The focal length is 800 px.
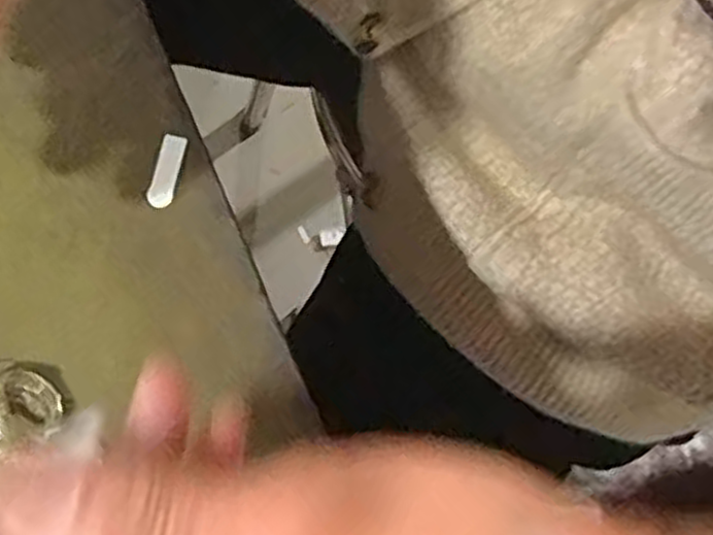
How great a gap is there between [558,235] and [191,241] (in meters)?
0.203

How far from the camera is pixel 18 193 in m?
0.240

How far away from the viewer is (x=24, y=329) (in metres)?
0.233

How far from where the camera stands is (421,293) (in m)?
0.438

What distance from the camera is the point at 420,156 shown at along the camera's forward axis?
0.391 m

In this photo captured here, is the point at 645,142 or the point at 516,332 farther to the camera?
the point at 516,332

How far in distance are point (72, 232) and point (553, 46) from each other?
19.4 cm

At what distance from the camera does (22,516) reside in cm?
13.3

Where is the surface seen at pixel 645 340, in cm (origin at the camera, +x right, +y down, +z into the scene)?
(12.4, 3.2, 38.9)

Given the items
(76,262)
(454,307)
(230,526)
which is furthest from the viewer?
(454,307)

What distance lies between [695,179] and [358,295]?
200 mm

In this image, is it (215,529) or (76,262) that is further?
(76,262)

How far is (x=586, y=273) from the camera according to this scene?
38.3cm

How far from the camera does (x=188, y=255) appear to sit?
9.60 inches

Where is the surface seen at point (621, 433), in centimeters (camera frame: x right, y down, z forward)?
(12.8, 8.2, 43.8)

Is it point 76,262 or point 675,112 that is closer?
point 76,262

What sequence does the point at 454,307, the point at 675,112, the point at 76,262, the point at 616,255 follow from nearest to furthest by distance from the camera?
1. the point at 76,262
2. the point at 675,112
3. the point at 616,255
4. the point at 454,307

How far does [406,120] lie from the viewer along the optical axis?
39.2 cm

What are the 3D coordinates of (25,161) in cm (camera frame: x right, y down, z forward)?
(-10.6, -3.4, 24.1)

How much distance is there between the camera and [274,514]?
13.0 cm

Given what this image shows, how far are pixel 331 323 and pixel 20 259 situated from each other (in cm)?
25.7

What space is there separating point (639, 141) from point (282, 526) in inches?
9.91

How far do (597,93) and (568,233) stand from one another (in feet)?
0.254
